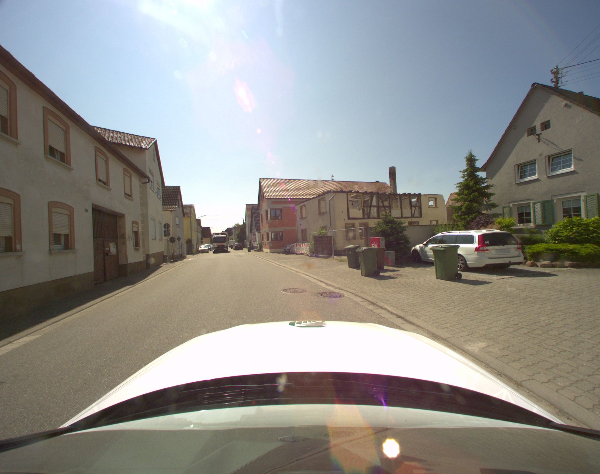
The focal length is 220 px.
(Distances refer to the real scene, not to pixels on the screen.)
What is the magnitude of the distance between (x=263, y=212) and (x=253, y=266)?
2011 cm

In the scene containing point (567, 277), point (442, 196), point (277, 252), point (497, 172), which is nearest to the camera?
point (567, 277)

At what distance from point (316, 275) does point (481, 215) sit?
10.5 m

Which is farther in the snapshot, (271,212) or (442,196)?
(271,212)

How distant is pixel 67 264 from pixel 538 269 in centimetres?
1567

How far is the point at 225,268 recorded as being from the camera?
13.0 m

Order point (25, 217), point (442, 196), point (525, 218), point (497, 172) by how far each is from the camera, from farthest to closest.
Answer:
point (442, 196) > point (497, 172) > point (525, 218) > point (25, 217)

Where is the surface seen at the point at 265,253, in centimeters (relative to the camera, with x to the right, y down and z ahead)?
(-503, 228, 2950)

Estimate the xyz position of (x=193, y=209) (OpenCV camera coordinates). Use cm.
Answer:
(-2212, -526, 4506)

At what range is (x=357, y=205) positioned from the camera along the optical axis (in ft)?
76.0

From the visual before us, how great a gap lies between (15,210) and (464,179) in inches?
738

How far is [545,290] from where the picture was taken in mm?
5108

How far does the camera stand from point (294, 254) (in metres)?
24.3

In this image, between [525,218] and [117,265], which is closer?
[117,265]

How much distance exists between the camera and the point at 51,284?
6.56 metres

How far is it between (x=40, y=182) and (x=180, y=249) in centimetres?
2690

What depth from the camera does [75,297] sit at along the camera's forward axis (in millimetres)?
6902

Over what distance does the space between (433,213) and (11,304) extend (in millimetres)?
27677

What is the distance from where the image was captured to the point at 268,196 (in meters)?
29.2

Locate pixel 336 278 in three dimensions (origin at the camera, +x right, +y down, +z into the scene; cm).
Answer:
(120, 157, 838)

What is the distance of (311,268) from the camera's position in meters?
11.8

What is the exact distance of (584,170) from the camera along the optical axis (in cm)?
1003

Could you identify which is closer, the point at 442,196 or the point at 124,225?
the point at 124,225
